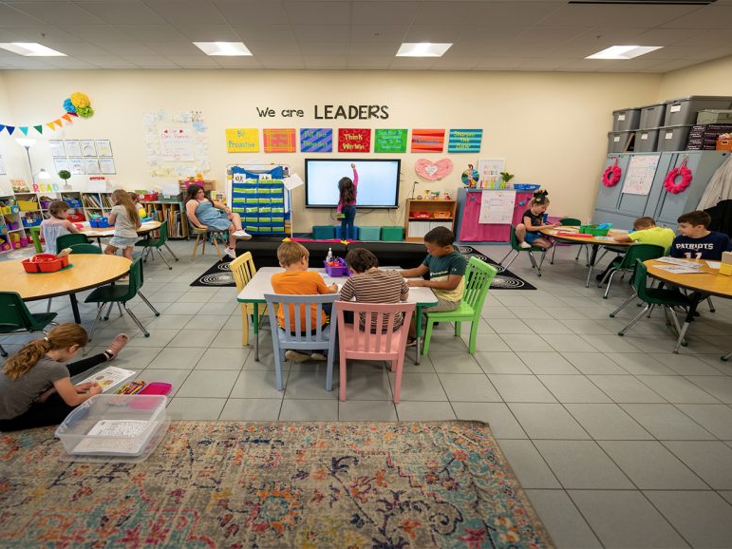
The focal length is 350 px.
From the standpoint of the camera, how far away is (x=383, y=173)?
7.45 m

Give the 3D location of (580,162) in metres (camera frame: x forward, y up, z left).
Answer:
(7.88, 2.35, -4.43)

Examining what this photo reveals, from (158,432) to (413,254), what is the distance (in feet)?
9.28

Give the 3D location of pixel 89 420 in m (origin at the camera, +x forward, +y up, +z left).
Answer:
(2.14, -0.96, 1.84)

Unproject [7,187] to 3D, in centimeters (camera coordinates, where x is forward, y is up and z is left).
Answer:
(638, 176, 731)

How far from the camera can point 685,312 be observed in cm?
457

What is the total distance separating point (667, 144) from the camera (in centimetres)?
643

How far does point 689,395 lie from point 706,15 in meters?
4.59

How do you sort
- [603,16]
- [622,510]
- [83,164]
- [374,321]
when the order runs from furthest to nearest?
1. [83,164]
2. [603,16]
3. [374,321]
4. [622,510]

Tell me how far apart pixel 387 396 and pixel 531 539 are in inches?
46.2

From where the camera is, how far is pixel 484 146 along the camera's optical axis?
24.8ft

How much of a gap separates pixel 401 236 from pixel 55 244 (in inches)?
235

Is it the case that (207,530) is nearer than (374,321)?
Yes

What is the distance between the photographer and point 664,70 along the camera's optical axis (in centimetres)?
728

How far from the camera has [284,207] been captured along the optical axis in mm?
6996

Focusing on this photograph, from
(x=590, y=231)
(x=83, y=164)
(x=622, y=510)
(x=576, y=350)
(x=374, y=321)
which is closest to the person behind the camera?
(x=622, y=510)

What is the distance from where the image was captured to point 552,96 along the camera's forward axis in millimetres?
7441

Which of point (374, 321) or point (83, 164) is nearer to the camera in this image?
point (374, 321)

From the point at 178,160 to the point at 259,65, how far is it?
257 centimetres

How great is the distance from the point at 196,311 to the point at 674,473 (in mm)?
4238

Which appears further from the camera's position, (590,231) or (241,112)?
(241,112)

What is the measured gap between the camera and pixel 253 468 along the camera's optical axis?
6.54 feet

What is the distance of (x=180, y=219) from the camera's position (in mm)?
7140
